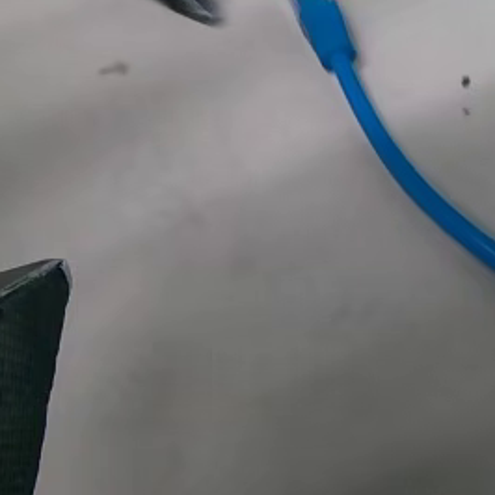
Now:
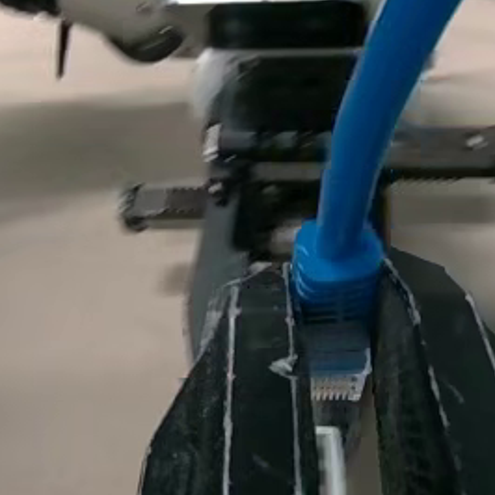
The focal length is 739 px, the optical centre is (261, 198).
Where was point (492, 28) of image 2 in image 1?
out of view
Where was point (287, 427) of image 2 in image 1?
on the gripper
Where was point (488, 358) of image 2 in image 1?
on the gripper
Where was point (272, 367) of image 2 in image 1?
on the gripper
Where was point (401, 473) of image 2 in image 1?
on the gripper
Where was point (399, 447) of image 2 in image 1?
on the gripper
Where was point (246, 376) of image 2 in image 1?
on the gripper
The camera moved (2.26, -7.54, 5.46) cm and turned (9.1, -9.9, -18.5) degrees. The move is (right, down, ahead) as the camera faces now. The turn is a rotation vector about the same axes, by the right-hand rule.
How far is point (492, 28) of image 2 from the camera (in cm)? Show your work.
In image 1: out of view, so can't triangulate
Estimated depth ≈ 36.3 cm
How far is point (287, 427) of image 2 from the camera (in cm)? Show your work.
In image 1: it moves with the camera, so can't triangulate
Estimated depth ≈ 6.4 cm
